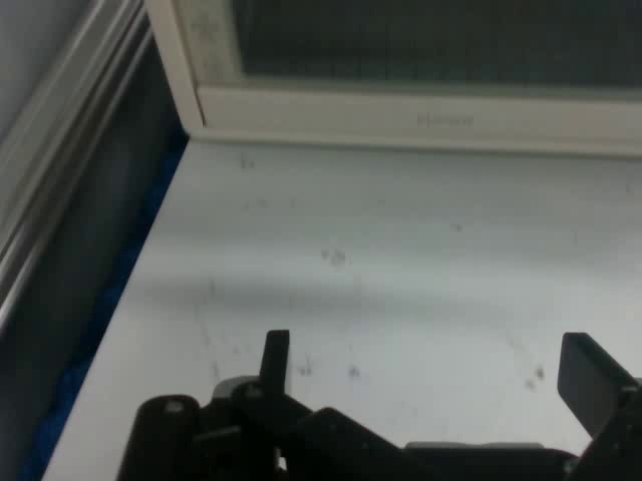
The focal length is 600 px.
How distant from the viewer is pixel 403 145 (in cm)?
48.4

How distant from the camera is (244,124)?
1.583ft

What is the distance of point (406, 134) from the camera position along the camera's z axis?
1.567ft

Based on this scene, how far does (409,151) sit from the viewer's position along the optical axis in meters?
0.49

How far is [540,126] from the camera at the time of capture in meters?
0.46

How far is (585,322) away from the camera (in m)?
0.40

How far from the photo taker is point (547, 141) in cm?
47.2

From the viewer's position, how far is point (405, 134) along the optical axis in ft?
1.57

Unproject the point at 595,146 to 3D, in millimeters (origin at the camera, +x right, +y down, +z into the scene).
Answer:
(210, -72, 471)

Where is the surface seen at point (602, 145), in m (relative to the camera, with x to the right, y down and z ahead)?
(0.215, -0.072, 0.470)

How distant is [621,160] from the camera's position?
0.48 metres
